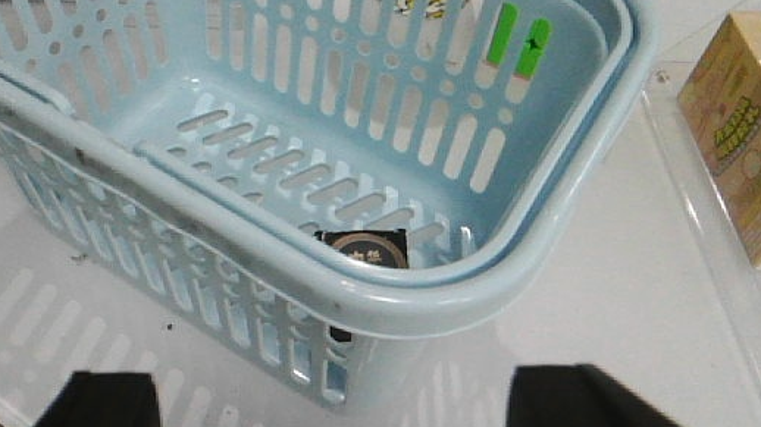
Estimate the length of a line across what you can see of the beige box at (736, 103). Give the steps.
Actual size ≈ 14.4 cm
Edges: (736, 12), (736, 226)
Size in the image = 226 - 12 = 214 px
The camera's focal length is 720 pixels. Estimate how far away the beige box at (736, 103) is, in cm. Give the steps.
Distance = focal length · actual size / size in the image = 720 · 14.4 / 214 = 48.4 cm
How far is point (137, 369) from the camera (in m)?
0.408
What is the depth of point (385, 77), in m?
0.446
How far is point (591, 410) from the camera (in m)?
0.099
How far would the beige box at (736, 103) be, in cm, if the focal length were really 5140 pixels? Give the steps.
Distance = focal length · actual size / size in the image = 5140 · 14.4 / 214 = 345.9 cm
